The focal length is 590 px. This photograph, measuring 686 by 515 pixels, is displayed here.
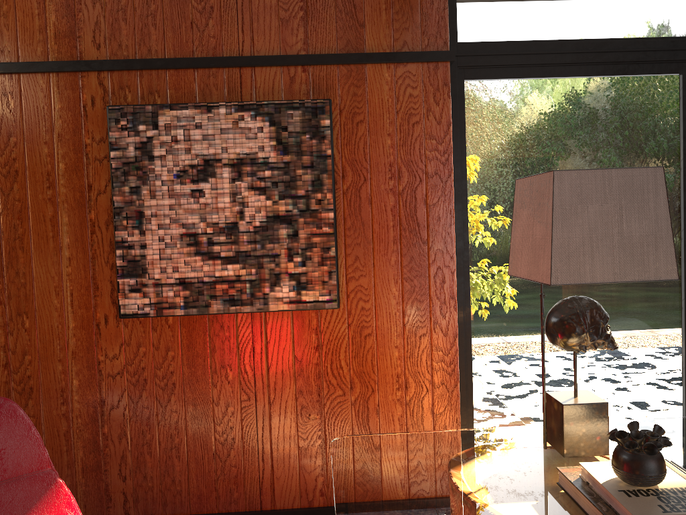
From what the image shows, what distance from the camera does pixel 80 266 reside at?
2487 mm

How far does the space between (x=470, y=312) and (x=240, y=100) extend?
1.35 metres

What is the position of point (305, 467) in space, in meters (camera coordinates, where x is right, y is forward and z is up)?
(-0.16, 2.57, -0.91)

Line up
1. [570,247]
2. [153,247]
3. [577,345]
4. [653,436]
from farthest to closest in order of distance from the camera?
[153,247] → [577,345] → [570,247] → [653,436]

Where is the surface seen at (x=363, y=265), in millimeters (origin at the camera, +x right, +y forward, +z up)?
(87, 2541, -33)

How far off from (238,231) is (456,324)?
3.32 feet

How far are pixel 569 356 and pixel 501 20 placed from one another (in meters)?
1.52

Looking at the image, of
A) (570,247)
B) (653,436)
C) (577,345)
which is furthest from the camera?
(577,345)

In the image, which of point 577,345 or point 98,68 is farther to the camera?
point 98,68

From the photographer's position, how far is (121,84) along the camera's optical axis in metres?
2.46

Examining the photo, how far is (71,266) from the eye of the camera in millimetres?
2484

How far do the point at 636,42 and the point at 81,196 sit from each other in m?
2.48

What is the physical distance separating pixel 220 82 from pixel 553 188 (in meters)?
1.57

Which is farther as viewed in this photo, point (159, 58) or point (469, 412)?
point (469, 412)

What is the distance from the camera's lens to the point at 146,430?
8.32 feet

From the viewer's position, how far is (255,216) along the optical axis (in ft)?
8.02

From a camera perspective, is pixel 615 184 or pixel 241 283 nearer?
pixel 615 184

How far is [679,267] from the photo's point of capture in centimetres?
269

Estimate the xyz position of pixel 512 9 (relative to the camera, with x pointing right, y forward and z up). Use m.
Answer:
(0.74, 2.60, 1.08)

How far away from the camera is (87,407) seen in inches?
99.1

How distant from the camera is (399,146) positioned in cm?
252

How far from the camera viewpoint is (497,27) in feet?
8.52

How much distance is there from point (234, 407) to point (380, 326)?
2.34 feet
